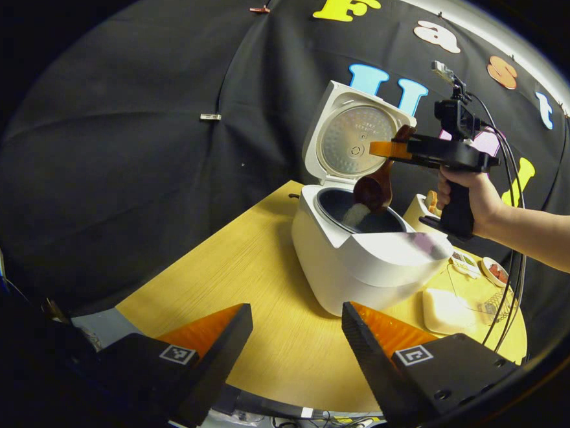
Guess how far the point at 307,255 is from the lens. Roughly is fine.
38 cm
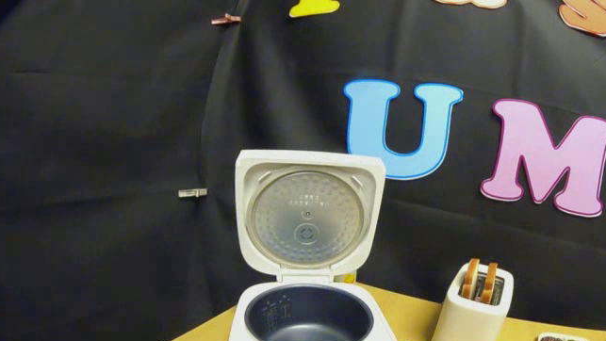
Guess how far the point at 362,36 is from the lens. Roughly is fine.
83 cm
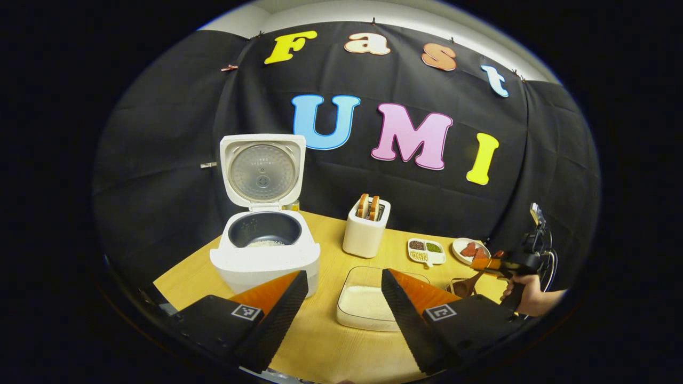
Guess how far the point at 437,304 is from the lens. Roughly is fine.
7 cm
